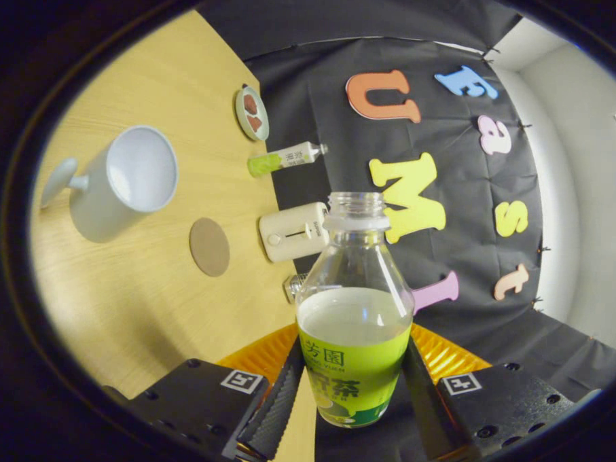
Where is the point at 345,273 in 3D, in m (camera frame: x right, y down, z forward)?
(0.016, 0.022, 0.094)

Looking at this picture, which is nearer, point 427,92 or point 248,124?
point 248,124

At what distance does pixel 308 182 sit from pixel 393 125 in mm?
428

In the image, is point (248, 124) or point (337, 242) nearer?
point (337, 242)

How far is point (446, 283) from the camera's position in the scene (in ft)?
2.643

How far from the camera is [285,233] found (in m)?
0.522

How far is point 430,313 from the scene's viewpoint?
0.824 m

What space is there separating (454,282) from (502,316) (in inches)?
19.37

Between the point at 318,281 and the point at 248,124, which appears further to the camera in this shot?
the point at 248,124

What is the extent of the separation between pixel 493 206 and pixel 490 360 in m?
0.857

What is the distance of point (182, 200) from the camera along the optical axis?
0.318 meters

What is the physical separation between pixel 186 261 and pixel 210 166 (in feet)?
0.787

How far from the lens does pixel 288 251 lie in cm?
54.0

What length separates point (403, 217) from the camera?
2.595 feet

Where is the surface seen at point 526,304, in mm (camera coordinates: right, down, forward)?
(1280, 524, 732)

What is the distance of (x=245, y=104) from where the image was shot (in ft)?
1.846

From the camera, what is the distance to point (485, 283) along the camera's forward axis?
79.6cm

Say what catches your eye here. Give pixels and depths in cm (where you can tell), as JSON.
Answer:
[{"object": "bottle", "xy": [354, 314], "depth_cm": 8.6}, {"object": "tube", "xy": [286, 158], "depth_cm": 54.0}, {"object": "white cup", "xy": [120, 181]}]
